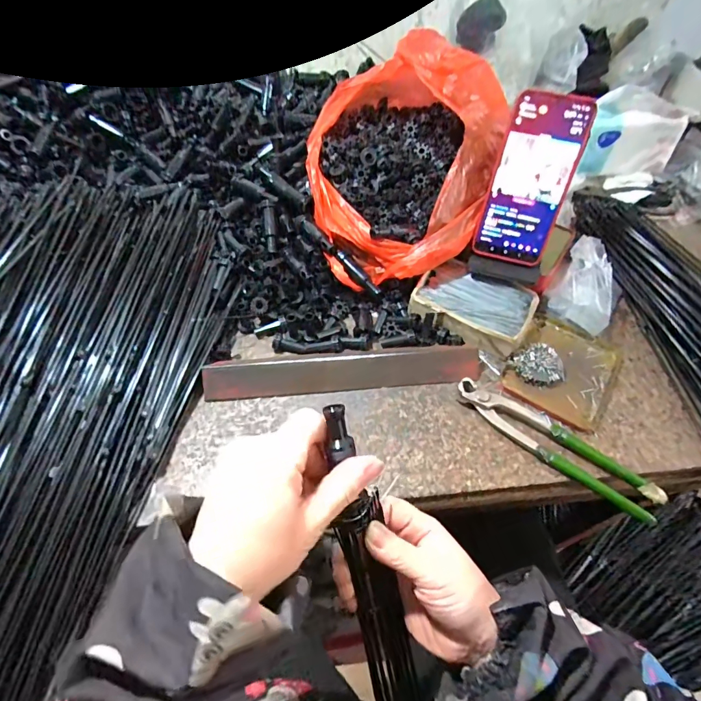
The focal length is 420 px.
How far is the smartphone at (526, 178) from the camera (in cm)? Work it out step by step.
Opposite edges: (560, 94), (508, 262)
Physical size across the view ≈ 18.5 cm
Size in the image = sqrt((560 - 508)^2 + (262 - 94)^2) = 176 px
Depth = focal length * physical size / size in the image = 420 * 18.5 / 176 = 44.1 cm
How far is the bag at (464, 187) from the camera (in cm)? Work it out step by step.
Opposite edges: (410, 30), (410, 278)
Physical size across the view ≈ 29.0 cm
Size in the image = 278 - 30 = 248 px
Depth = focal length * physical size / size in the image = 420 * 29.0 / 248 = 49.1 cm
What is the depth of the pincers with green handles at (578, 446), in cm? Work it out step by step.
Opposite edges: (458, 391), (656, 519)
Physical size across the view ≈ 22.8 cm
Size in the image = sqrt((656 - 458)^2 + (519 - 391)^2) = 236 px
Depth = focal length * physical size / size in the image = 420 * 22.8 / 236 = 40.6 cm
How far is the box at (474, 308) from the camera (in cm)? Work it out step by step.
Opposite edges: (419, 280), (531, 327)
Physical size across the view ≈ 14.0 cm
Size in the image = sqrt((531 - 419)^2 + (327 - 280)^2) = 121 px
Depth = focal length * physical size / size in the image = 420 * 14.0 / 121 = 48.6 cm
